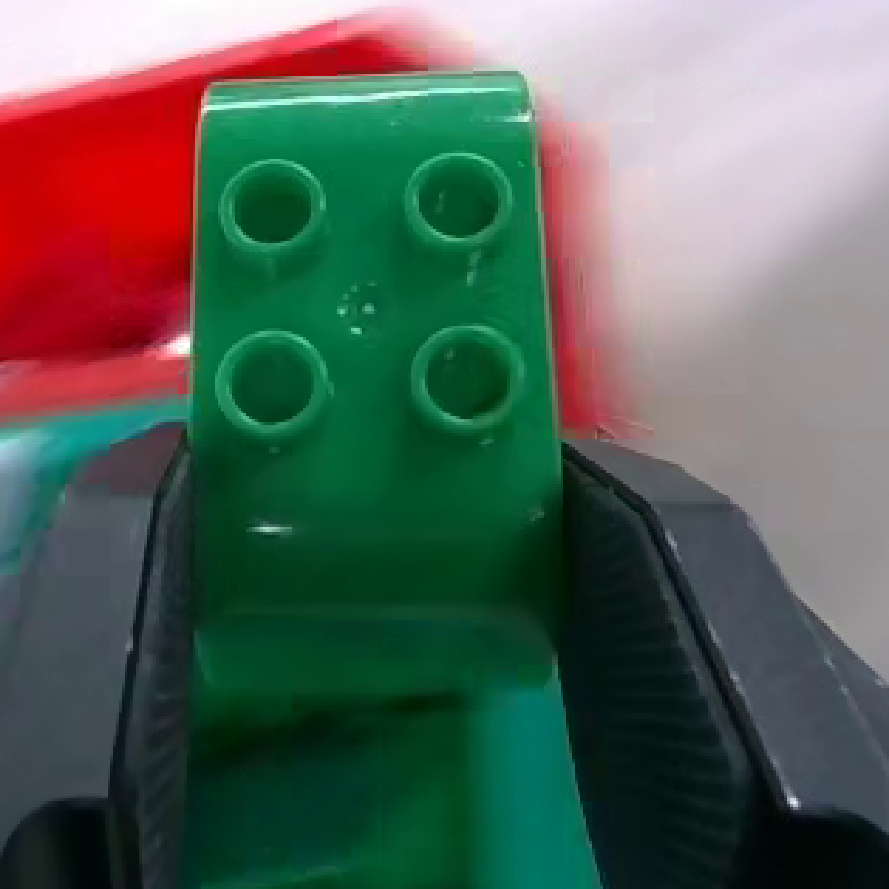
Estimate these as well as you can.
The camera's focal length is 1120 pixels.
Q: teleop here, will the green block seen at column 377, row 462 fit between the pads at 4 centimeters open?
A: yes
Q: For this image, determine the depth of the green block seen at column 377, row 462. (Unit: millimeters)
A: It's about 88 millimeters away.
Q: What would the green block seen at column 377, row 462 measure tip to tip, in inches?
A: It measures roughly 2.1 inches.
